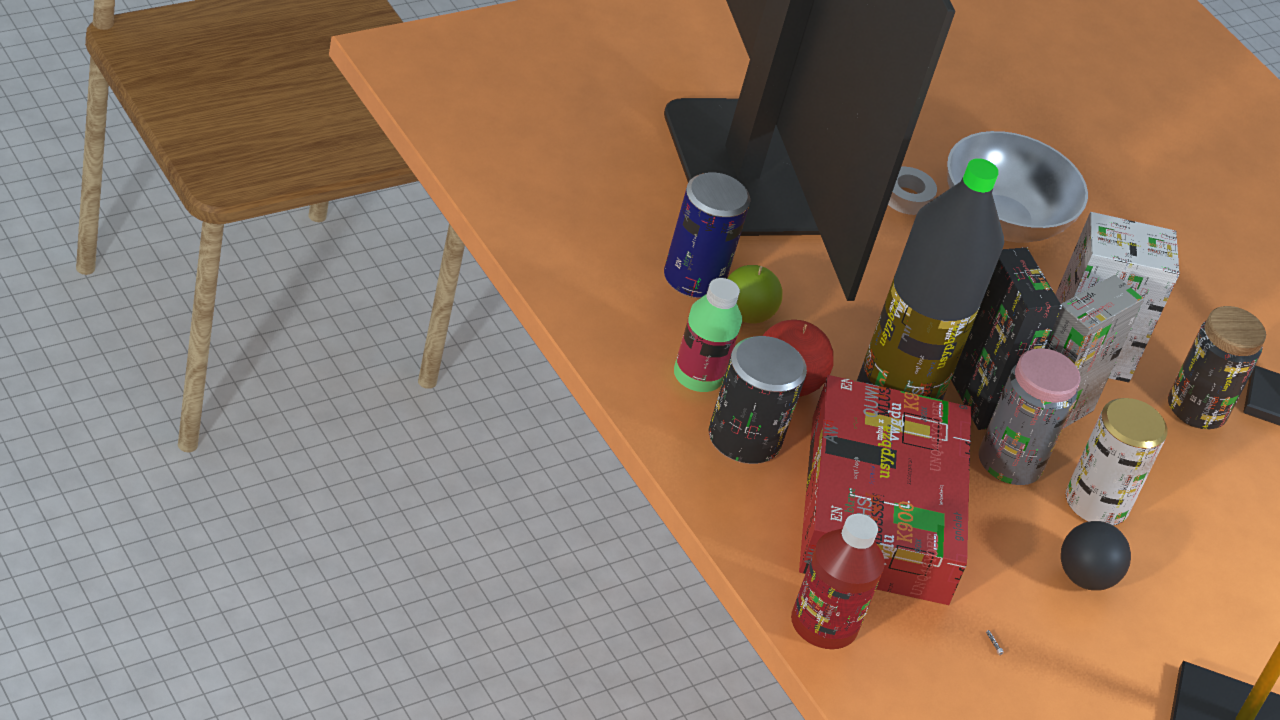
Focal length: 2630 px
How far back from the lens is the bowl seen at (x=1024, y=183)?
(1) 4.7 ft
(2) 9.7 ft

(2) 9.7 ft

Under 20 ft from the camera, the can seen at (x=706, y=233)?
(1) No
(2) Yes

(2) Yes

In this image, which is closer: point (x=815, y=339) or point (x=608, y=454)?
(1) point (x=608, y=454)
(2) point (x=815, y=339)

(2) point (x=815, y=339)

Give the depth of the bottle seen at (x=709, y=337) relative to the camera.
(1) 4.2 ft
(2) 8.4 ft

(2) 8.4 ft

